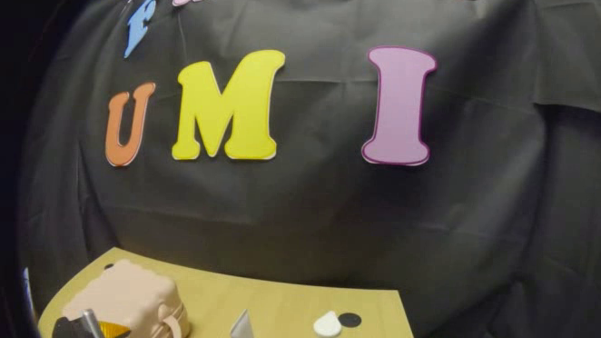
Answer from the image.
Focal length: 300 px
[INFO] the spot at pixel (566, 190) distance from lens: 561 millimetres
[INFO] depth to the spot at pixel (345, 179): 723 millimetres
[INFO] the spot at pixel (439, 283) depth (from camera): 709 millimetres
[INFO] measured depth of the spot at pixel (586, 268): 435 millimetres
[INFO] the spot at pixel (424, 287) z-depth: 717 millimetres
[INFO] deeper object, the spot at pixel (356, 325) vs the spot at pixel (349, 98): the spot at pixel (349, 98)
